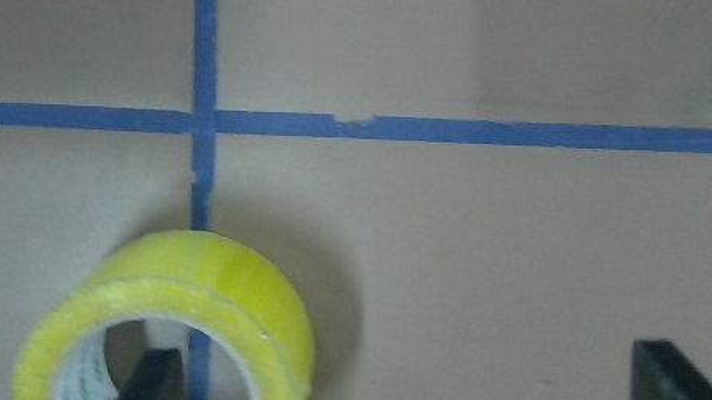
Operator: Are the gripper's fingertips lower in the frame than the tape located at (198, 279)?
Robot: yes
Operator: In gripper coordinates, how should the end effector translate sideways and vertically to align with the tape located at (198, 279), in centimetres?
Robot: left 7, down 2
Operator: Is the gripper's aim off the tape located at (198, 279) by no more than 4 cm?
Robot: no
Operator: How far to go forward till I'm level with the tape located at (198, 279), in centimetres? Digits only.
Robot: 11
